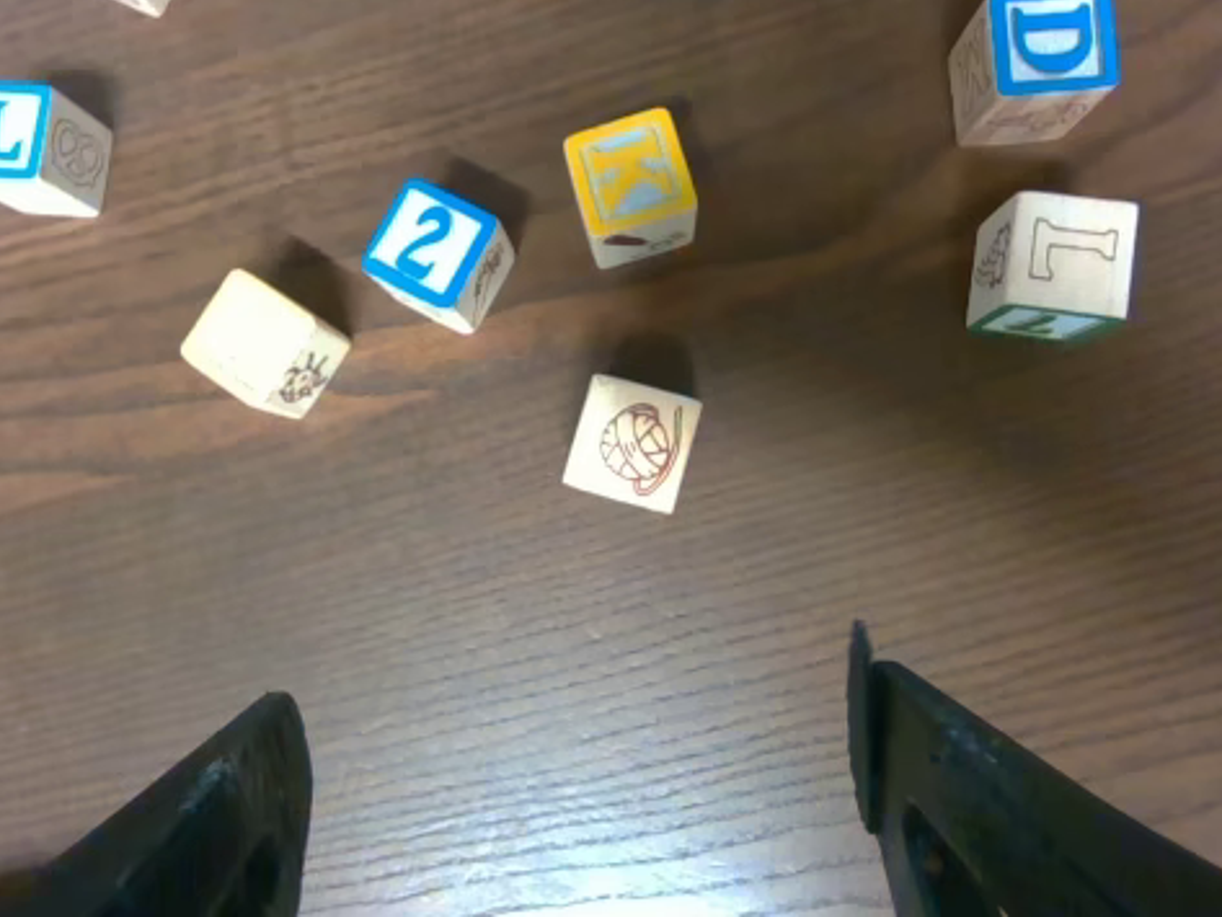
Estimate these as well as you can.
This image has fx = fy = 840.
How far is it from the pale-topped wooden cube at (634, 437) over to the drawing-faced cube at (32, 145)? No need to be exact. Tell me briefly.
Best guess: 197 mm.

width of the pale-topped wooden cube at (634, 437)? No need to be exact. Tell me briefly.
It measures about 30 mm.

Depth to the drawing-faced cube at (32, 145), please. No need to be exact. Tell me briefly.
I'd estimate 245 mm.

